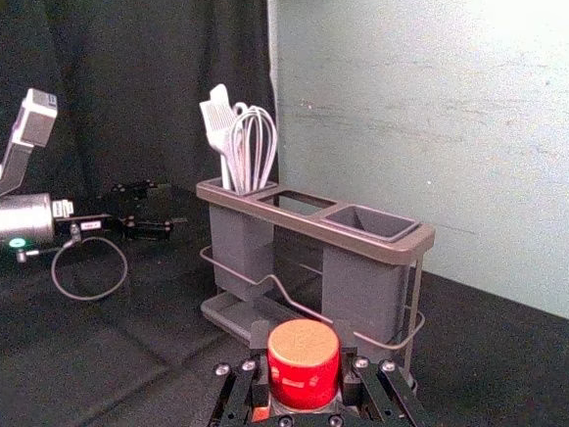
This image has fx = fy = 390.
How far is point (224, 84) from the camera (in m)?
0.970
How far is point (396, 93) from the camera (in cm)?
80.9
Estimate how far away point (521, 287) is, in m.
0.737
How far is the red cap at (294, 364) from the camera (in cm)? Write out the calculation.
Actual span ≈ 2.4 cm
Endpoints: (269, 364), (338, 364)
Span in pixels = 338 - 269 = 69 px
Depth = focal length × actual span / span in pixels = 390 × 2.4 / 69 = 13.6 cm
